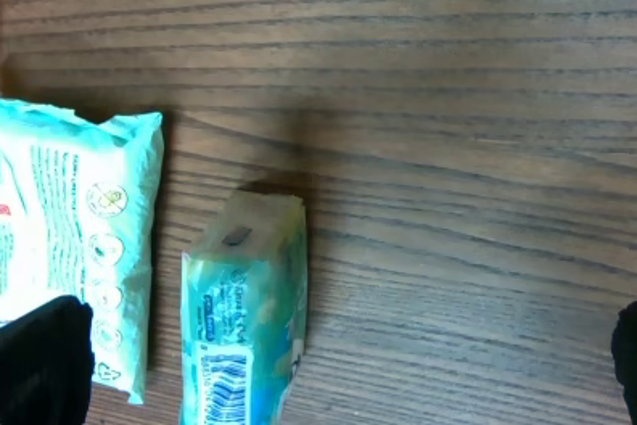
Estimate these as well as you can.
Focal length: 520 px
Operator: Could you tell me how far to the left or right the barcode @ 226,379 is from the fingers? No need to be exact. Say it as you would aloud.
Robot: left: four centimetres
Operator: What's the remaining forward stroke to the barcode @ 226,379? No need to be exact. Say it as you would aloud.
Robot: three centimetres
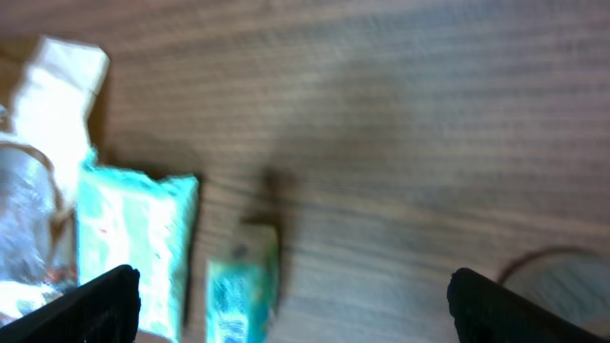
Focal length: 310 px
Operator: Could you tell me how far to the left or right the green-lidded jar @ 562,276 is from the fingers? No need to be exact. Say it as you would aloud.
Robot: right: twelve centimetres
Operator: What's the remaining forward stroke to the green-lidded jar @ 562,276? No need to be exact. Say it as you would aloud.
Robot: four centimetres
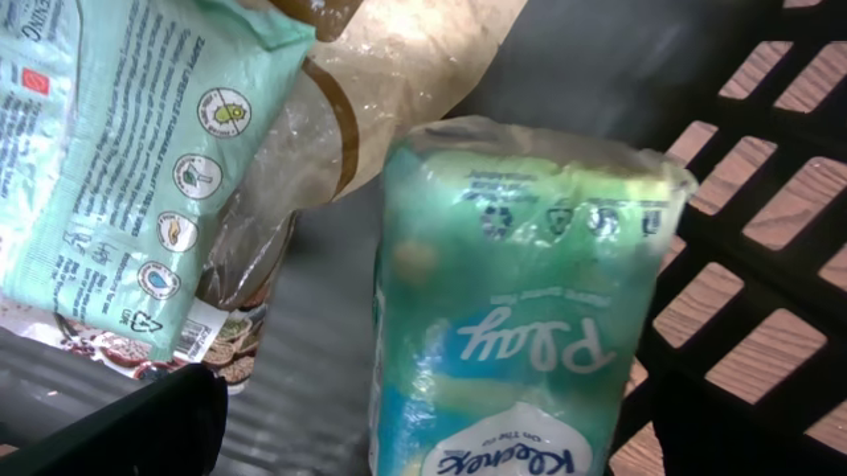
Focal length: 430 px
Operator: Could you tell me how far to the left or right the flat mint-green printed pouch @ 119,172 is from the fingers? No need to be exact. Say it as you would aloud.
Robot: left: ten centimetres
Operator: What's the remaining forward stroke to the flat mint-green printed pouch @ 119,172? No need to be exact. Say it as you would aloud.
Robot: six centimetres
